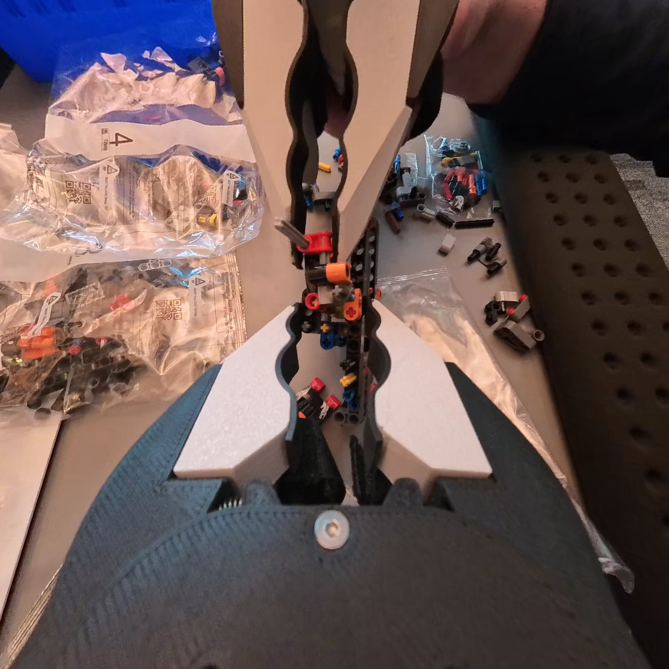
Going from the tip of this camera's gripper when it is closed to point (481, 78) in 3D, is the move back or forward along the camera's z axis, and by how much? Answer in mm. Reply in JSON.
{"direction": "forward", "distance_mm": 49}

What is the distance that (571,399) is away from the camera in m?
0.175

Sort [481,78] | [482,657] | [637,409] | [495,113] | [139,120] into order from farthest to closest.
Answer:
[139,120]
[495,113]
[481,78]
[637,409]
[482,657]

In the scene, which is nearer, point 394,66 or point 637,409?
point 394,66

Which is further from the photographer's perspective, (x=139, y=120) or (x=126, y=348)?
(x=139, y=120)

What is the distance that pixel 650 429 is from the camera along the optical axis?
15.9 centimetres

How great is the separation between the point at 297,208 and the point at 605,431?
0.680 ft

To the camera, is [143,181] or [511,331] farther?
[143,181]

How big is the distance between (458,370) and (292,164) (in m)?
0.103

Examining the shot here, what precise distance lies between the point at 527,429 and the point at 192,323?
225 mm

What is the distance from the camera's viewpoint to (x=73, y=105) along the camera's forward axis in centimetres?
24.9

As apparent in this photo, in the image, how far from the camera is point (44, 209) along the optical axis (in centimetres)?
21.5

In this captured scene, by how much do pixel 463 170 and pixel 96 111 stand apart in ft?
1.091

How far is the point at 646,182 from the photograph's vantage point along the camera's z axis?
1.191 metres

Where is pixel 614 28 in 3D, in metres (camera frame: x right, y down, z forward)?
(0.177, -0.194, 0.178)

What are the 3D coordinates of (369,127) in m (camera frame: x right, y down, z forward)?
(0.013, -0.078, 0.106)

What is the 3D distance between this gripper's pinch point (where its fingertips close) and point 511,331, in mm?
125

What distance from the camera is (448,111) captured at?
11.13 inches

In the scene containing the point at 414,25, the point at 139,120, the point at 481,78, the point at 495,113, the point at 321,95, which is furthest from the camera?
the point at 139,120

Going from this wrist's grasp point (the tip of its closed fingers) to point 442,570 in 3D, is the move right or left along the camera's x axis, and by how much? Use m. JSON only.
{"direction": "right", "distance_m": 0.017}

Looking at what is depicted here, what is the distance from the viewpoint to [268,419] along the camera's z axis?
2.91 inches

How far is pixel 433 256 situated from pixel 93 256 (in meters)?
0.262

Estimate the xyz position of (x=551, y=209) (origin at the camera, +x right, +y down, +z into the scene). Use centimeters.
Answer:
(16.4, -9.4, 21.2)

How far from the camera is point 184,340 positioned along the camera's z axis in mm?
198

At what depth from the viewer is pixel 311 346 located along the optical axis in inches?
7.96

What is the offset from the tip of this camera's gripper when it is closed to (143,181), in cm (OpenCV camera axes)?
(-15.7, -11.0, 7.8)

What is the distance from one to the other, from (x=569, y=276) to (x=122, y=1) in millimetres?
452
